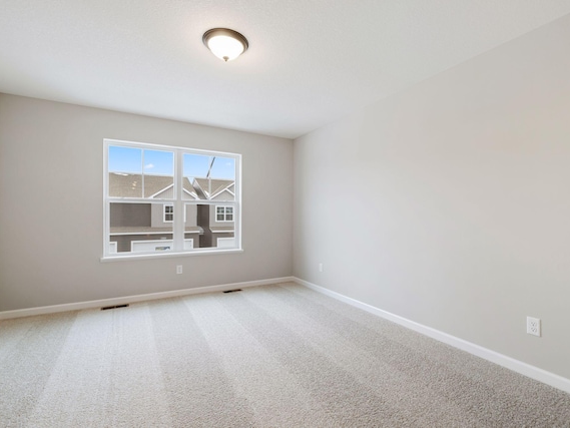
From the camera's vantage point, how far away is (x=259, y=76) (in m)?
2.79

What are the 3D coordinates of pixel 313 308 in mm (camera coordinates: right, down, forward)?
(361, 1185, 3568)

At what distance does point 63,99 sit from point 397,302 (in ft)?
14.7

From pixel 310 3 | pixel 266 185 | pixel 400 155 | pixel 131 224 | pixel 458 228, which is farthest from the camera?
pixel 266 185

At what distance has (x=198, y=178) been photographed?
4496mm

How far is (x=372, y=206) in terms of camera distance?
11.2 ft

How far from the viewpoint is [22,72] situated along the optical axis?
279 centimetres

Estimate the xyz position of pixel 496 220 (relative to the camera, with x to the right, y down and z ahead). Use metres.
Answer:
(1.70, 0.05, 2.23)

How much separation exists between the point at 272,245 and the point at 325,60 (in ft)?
10.2

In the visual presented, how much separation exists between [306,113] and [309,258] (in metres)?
2.21

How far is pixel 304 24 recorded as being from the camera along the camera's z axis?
201 centimetres

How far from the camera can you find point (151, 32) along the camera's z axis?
6.99 ft

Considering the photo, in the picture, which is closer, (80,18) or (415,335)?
(80,18)

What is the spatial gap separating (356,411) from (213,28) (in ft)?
8.91

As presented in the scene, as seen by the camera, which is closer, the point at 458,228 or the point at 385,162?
the point at 458,228

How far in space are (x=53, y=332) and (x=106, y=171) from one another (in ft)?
6.43

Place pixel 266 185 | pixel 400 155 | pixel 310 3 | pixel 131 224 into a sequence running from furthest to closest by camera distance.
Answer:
pixel 266 185
pixel 131 224
pixel 400 155
pixel 310 3

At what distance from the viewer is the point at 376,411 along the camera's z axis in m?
1.68

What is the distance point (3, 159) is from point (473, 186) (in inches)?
191

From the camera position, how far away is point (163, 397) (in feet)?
6.08

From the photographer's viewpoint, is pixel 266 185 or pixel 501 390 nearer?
pixel 501 390

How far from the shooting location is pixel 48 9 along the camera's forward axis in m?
1.93

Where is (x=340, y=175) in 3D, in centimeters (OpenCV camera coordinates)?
(78, -53, 394)
